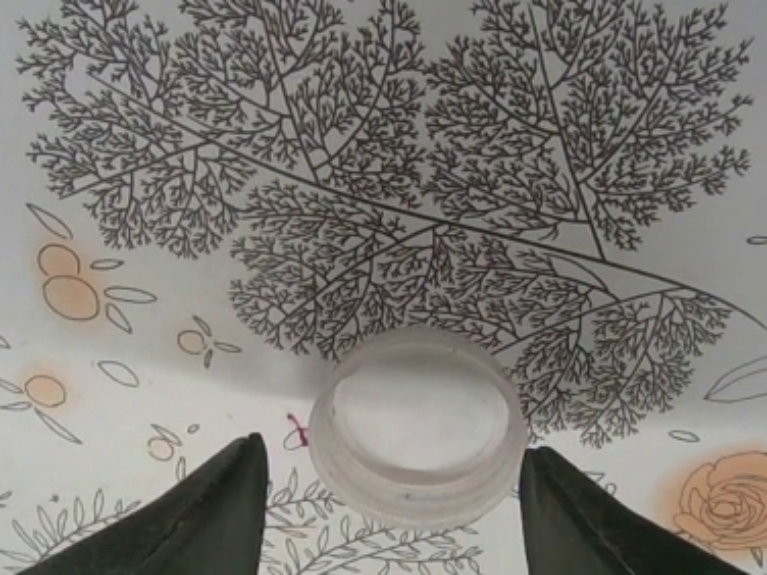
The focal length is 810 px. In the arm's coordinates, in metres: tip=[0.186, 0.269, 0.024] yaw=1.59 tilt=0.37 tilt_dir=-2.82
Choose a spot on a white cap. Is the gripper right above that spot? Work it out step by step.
White cap: pixel (419, 425)
Spot straight below the gripper: (400, 422)
Error right in the picture ≈ 0.004 m
Error up in the picture ≈ -0.001 m
Picture right, in the arm's axes = (cos(yaw), sin(yaw)) = (cos(1.59), sin(1.59)) = (-0.019, 1.000)
Picture up, in the arm's axes = (-sin(yaw), cos(yaw)) = (-1.000, -0.019)
Move = error right × picture right + error up × picture up = 0.004 × (-0.019, 1.000) + (-0.001) × (-1.000, -0.019) = (0.001, 0.004) m
Goal = tip + move = (0.186, 0.269) + (0.001, 0.004) = (0.187, 0.273) m
Length of the move = √(0.001² + 0.004²) = 0.004 m
Lined up (within 0.02 m)? 0.004 < 0.02, so yes
